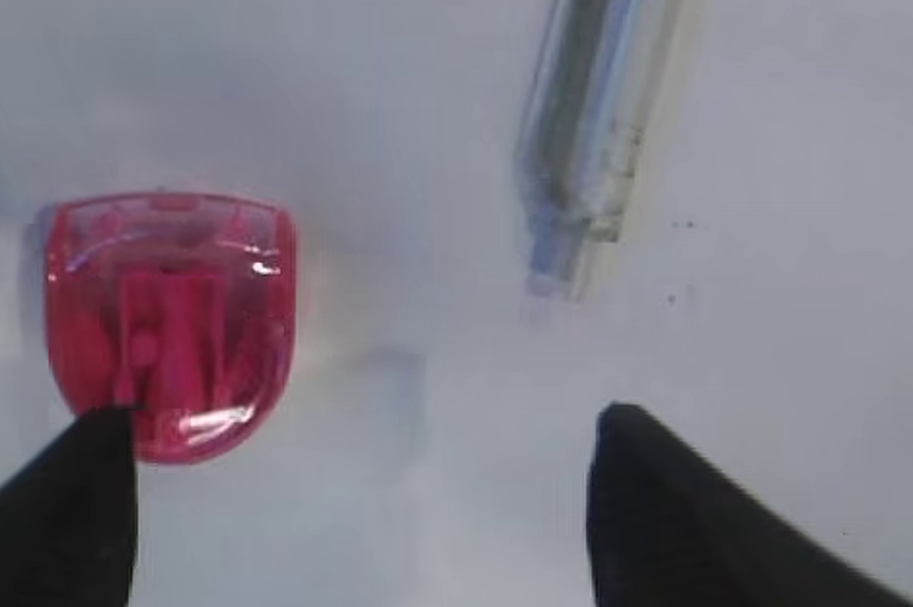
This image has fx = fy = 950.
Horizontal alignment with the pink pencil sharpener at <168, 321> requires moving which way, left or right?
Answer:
left
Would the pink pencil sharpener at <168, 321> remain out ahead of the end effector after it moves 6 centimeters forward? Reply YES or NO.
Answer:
NO
